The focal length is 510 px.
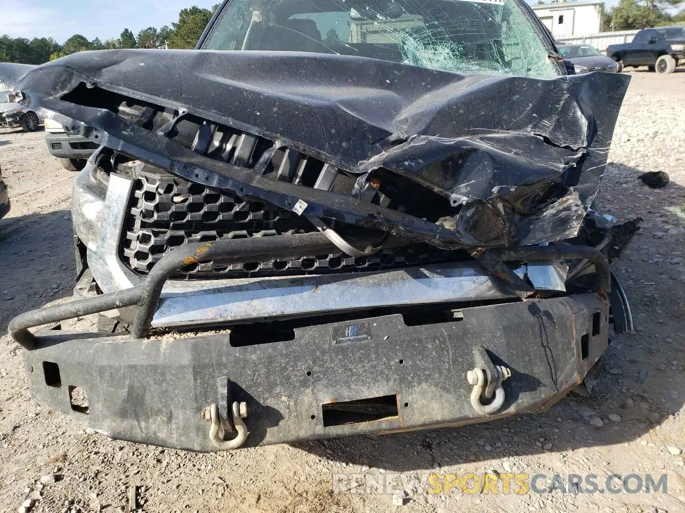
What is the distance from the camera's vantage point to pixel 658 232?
4.75 m

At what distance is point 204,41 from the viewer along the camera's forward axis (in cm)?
339

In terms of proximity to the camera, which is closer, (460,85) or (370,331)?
(370,331)

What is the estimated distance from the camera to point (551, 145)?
2102mm

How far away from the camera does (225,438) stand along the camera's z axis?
1.81m

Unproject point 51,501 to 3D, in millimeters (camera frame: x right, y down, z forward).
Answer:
(-1277, 1076, 2246)

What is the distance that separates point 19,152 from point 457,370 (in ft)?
48.3

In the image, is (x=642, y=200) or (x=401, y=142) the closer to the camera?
(x=401, y=142)

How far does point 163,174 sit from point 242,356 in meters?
0.73

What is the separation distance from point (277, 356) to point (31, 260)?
4.55m

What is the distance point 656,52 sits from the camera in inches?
756

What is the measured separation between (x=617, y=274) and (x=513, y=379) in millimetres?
2607

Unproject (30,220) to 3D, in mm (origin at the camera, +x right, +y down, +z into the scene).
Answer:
(-4081, -473, 6695)

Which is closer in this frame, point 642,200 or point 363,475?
point 363,475

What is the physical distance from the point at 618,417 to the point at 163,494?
221cm

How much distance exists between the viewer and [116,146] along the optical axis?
5.22 ft

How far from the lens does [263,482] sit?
2299 mm

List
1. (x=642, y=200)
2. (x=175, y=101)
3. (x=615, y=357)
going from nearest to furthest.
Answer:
(x=175, y=101) < (x=615, y=357) < (x=642, y=200)

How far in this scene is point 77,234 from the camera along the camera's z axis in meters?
2.39

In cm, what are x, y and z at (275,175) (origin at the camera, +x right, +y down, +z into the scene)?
(-23, -27, 172)

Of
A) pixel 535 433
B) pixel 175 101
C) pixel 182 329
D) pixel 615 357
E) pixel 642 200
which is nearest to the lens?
pixel 175 101

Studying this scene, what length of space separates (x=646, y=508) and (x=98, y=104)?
8.38 ft

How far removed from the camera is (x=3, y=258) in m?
5.41
